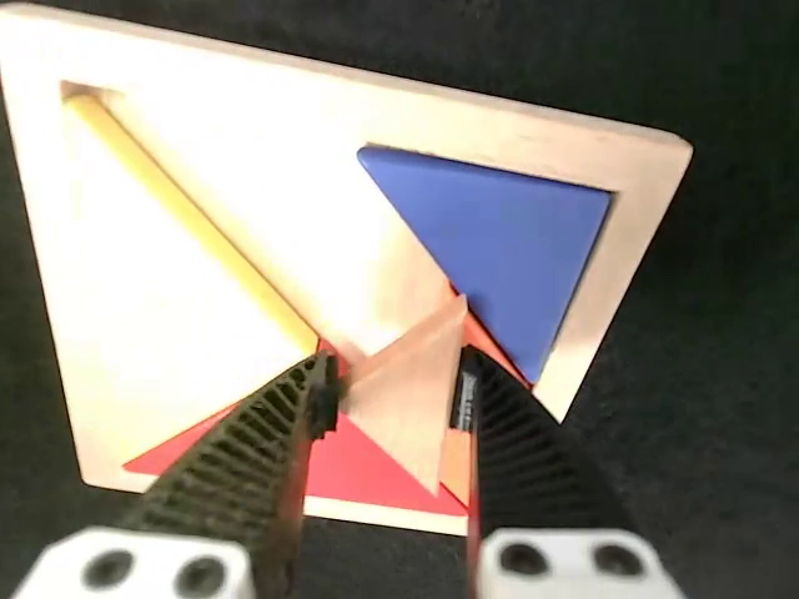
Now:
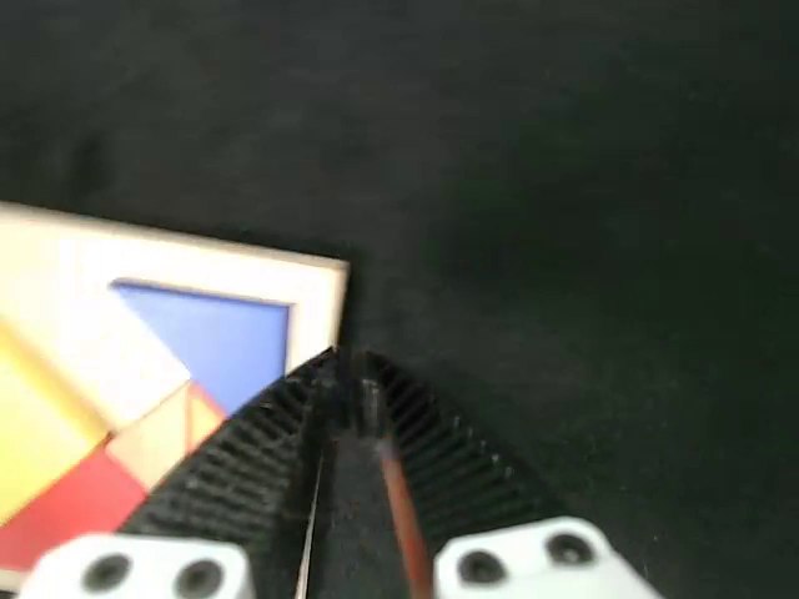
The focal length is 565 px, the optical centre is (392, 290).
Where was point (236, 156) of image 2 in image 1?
out of view
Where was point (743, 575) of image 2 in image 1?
out of view
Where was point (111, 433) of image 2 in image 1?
[321, 338]
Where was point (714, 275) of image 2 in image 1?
out of view
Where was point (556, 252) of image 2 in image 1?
out of view
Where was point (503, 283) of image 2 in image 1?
out of view
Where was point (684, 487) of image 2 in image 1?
out of view
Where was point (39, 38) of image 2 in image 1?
out of view
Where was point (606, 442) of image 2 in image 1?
out of view
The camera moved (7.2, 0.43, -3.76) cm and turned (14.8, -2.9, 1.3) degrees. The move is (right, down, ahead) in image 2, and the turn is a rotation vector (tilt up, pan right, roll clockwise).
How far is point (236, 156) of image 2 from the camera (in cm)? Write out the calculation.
In image 1: out of view, so can't triangulate
Depth ≈ 14.5 cm
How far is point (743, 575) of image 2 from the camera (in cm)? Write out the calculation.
In image 1: out of view, so can't triangulate
Depth ≈ 17.7 cm
